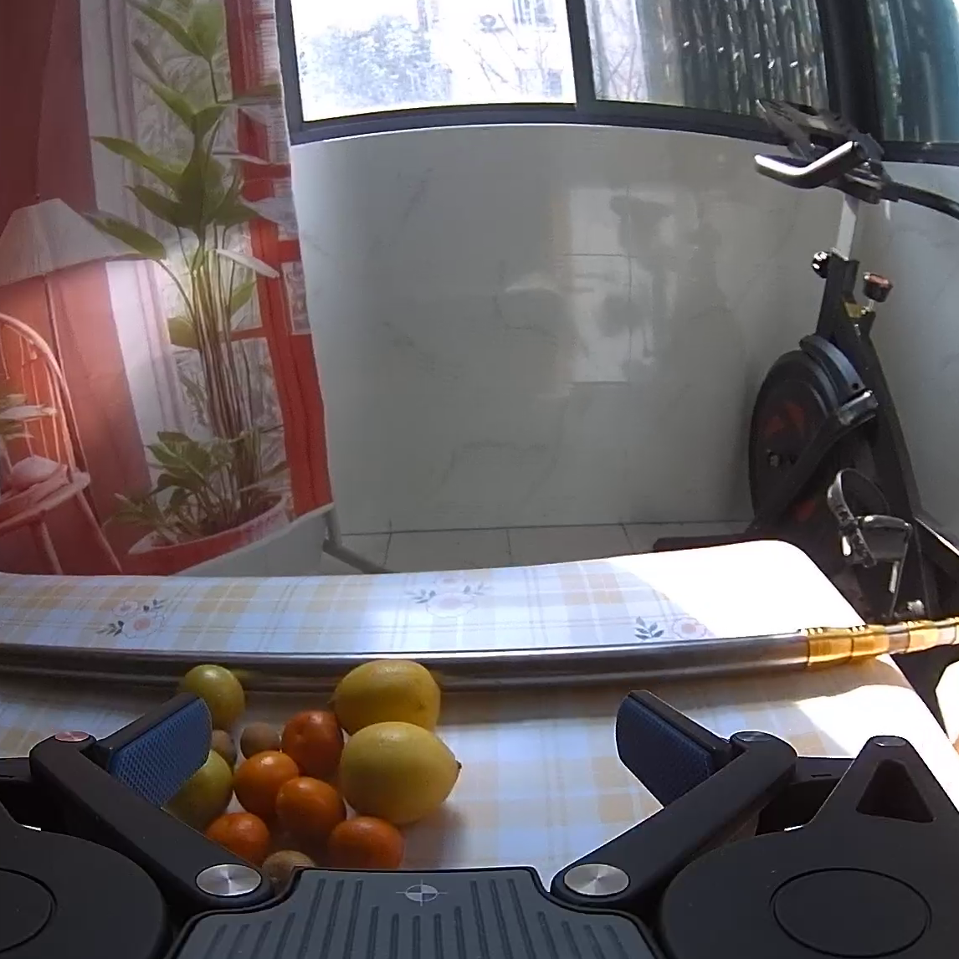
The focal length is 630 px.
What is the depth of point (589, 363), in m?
1.371
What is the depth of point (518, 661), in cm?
40.0
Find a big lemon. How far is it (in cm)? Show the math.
Pixel: (398, 771)
Edge pixels: (342, 756), (453, 788)
Span in pixels = sqrt((453 - 342)^2 + (788 - 756)^2) = 116 px
True span ≈ 6.1 cm
Distance from the camera = focal length * true span / span in pixels = 630 * 6.1 / 116 = 33.1 cm
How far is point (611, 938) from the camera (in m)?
0.048
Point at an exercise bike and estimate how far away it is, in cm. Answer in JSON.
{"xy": [853, 447], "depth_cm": 87.5}
